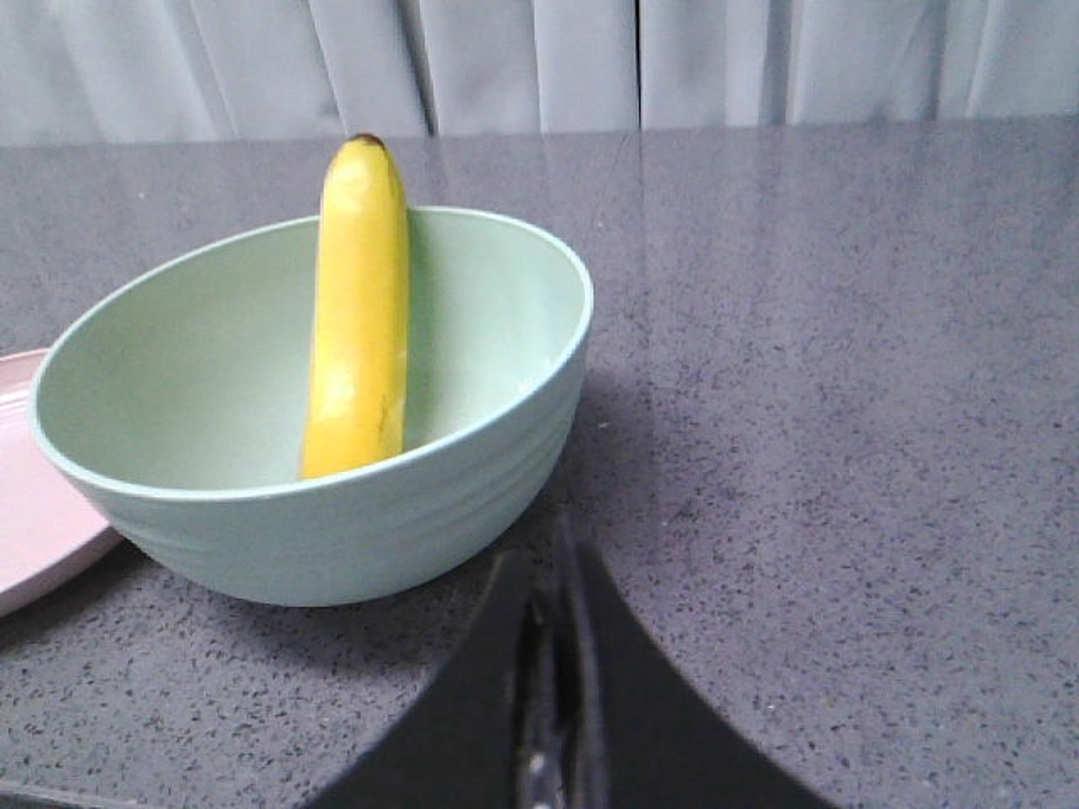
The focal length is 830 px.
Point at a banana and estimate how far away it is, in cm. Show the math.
Position in the image: (354, 428)
Endpoints: (316, 305), (407, 312)
Size in pixels = √((407 - 316)² + (312 - 305)²) = 91 px
Real size ≈ 3.7 cm
Depth = focal length · real size / size in pixels = 830 · 3.7 / 91 = 33.7 cm
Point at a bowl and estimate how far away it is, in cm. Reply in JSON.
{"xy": [171, 395], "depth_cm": 35.4}
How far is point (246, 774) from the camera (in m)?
0.264
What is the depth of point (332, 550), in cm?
24.6
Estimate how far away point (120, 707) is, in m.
0.291
